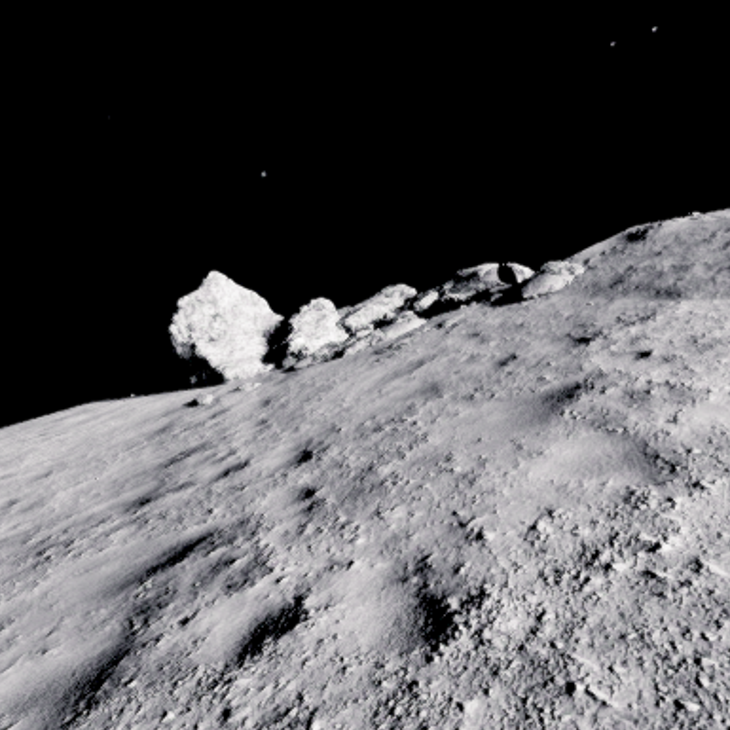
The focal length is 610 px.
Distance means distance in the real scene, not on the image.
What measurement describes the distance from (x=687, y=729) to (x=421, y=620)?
144 cm

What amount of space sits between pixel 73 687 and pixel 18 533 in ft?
15.9

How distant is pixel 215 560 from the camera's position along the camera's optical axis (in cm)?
523

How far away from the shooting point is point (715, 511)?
13.1 ft

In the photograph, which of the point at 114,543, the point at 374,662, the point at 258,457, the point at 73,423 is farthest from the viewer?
the point at 73,423

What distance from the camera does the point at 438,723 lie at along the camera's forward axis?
9.32ft

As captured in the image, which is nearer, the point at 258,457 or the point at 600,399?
the point at 600,399

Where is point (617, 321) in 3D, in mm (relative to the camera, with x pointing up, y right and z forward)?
(676, 3580, 9167)

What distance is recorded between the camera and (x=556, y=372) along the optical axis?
300 inches

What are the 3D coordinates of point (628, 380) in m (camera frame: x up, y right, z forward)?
(-0.12, 2.67, 6.62)

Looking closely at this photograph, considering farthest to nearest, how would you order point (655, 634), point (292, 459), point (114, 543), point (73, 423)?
point (73, 423)
point (292, 459)
point (114, 543)
point (655, 634)

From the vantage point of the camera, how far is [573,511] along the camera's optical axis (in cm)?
438

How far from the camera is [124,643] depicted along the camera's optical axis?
423cm

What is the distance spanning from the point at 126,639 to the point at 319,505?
2.10m

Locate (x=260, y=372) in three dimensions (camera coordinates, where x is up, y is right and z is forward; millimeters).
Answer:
(-152, -2657, 15008)

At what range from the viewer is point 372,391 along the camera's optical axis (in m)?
9.94

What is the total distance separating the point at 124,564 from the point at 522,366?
5.44 metres

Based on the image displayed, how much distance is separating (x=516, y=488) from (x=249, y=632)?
2240mm

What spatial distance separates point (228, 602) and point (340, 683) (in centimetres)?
143

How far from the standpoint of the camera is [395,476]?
6003 millimetres

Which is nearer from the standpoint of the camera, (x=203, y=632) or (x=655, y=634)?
(x=655, y=634)

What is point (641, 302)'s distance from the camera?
391 inches

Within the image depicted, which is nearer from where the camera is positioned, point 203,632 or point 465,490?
point 203,632
